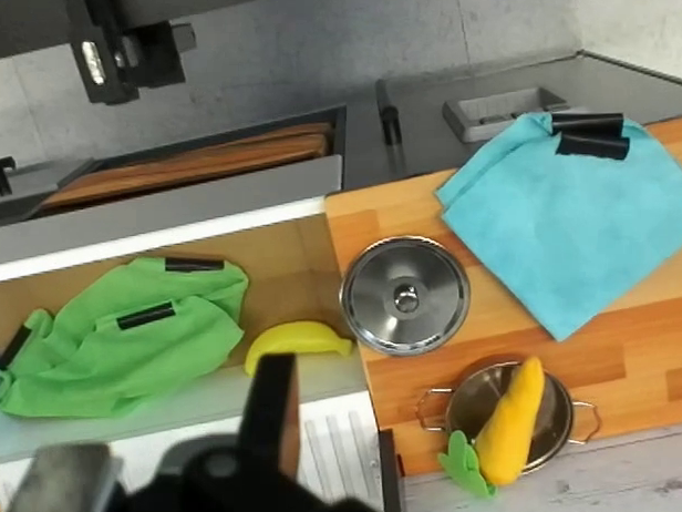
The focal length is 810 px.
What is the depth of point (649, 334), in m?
0.656
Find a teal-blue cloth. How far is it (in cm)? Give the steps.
Position in the image: (568, 221)
Edge pixels: (495, 274), (652, 136)
Size in the image = sqrt((652 - 495)**2 + (274 - 136)**2) = 209 px
Actual size ~ 15.0 cm
Distance from the camera = focal length * actual size / size in the image = 810 * 15.0 / 209 = 58.1 cm
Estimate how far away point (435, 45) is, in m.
1.112
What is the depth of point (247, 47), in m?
1.107
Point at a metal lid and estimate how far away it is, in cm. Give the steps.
Position in the image: (406, 279)
Edge pixels: (341, 295), (468, 295)
Size in the image = 468 - 341 = 127 px
Actual size ~ 9.8 cm
Distance from the camera = focal length * actual size / size in the image = 810 * 9.8 / 127 = 62.5 cm
